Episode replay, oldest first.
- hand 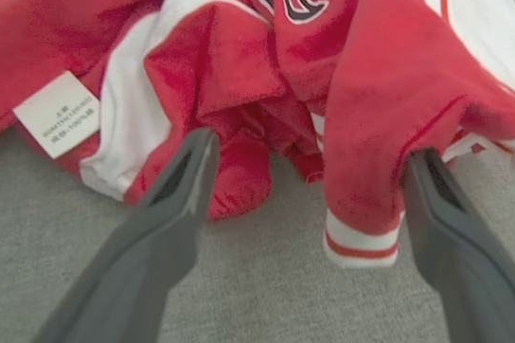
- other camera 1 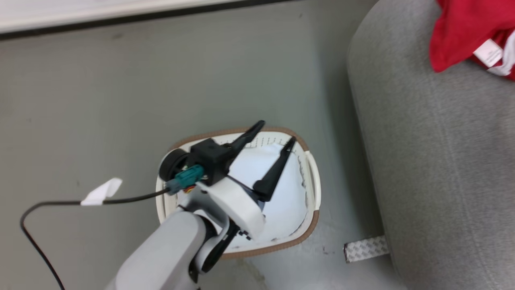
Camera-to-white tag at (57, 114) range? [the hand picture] 17.4cm.
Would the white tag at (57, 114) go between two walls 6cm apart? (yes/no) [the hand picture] Yes.
